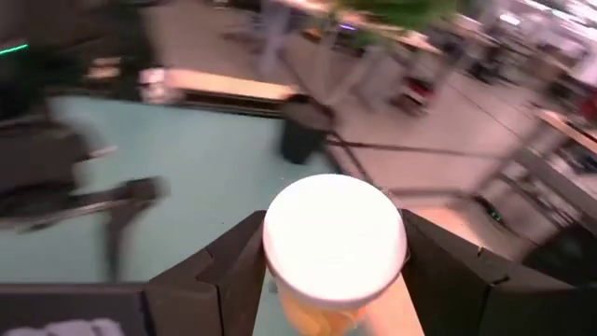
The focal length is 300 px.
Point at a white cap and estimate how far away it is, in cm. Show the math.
Location: (334, 234)
Endpoints: (264, 241), (406, 241)
Span in the image = 406 - 264 = 142 px
Actual span ≈ 4.2 cm
Depth = focal length × actual span / span in the image = 300 × 4.2 / 142 = 8.9 cm
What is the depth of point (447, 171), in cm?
272.6
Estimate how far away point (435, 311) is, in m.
0.078
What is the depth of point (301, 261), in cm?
8.6
